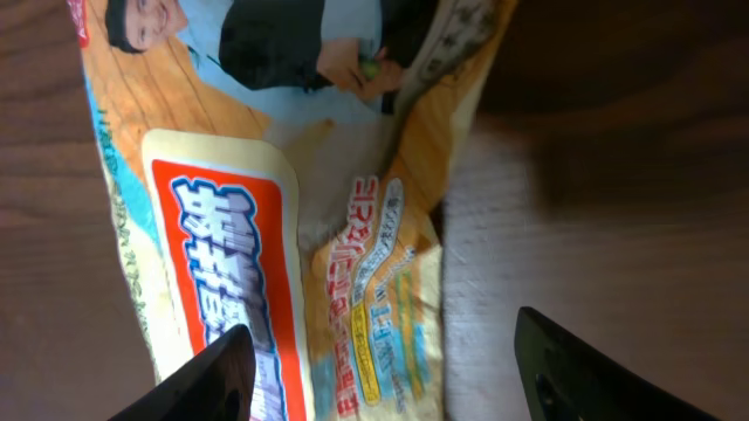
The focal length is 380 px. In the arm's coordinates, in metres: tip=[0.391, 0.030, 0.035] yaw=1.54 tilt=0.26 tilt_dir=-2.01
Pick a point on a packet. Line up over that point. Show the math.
Packet: at (276, 174)
Going straight down, the gripper lands at: (385, 308)
Gap right in the picture ≈ -0.018 m
Gap up in the picture ≈ 0.044 m
Picture right, in the arm's axes = (cos(yaw), sin(yaw)) = (cos(1.54), sin(1.54)) = (0.031, 1.000)
Picture up, in the arm's axes = (-sin(yaw), cos(yaw)) = (-1.000, 0.031)
Move = gap right × picture right + gap up × picture up = -0.018 × (0.031, 1.000) + 0.044 × (-1.000, 0.031) = (-0.045, -0.017) m
Target = tip + move = (0.391, 0.030) + (-0.045, -0.017) = (0.346, 0.013) m
Distance to move = √((-0.045)² + (-0.017)²) = 0.048 m
Lined up before moving (within 0.02 m)? 0.048 ≥ 0.02, so no
